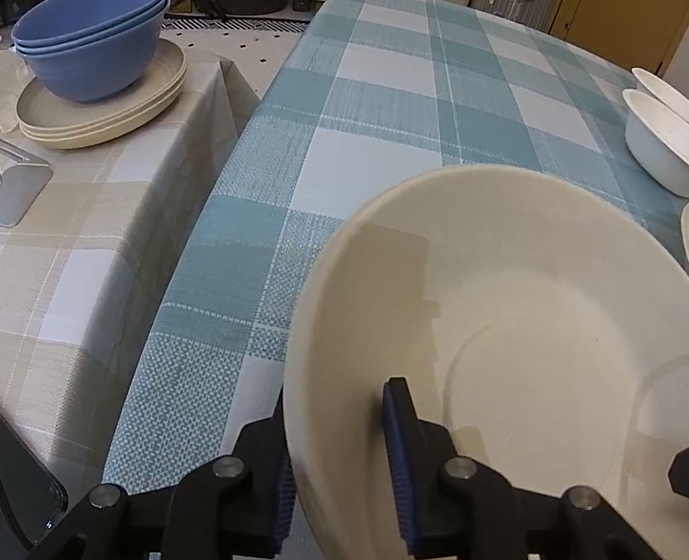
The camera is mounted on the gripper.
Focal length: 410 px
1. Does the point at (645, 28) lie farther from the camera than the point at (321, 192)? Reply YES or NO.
YES
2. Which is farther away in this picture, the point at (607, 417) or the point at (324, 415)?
The point at (607, 417)
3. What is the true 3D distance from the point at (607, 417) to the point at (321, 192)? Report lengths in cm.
17.1 centimetres
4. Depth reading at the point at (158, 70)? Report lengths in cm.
37.4 centimetres
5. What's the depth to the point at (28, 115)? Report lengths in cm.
30.6 centimetres
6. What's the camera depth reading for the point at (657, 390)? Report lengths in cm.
14.2 centimetres
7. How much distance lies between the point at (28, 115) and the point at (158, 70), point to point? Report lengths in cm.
15.3 centimetres
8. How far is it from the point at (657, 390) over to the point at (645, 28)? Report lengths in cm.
262.1 centimetres
